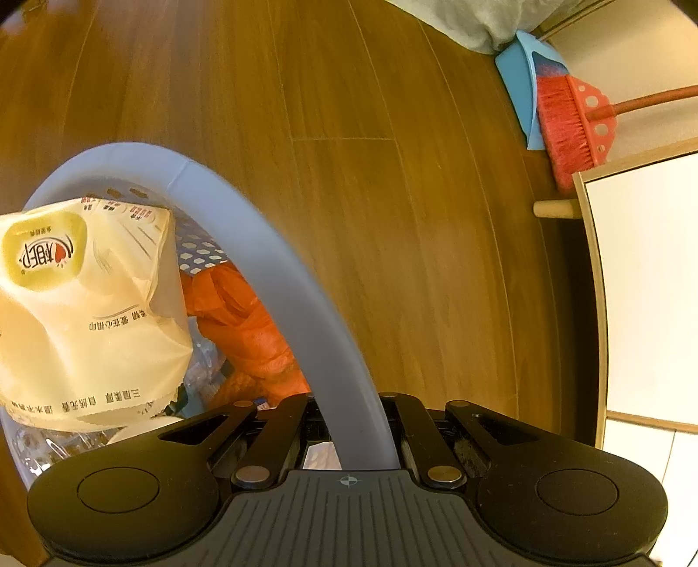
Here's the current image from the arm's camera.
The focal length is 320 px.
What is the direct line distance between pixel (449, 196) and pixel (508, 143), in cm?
approx 20.7cm
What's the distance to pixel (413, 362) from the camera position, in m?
About 0.374m from the camera.
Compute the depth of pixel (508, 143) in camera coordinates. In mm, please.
About 465mm.
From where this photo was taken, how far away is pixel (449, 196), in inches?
Somewhere near 15.9in.
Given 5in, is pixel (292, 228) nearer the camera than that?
No.
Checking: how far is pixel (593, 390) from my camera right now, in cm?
Somewhere near 57.1cm.
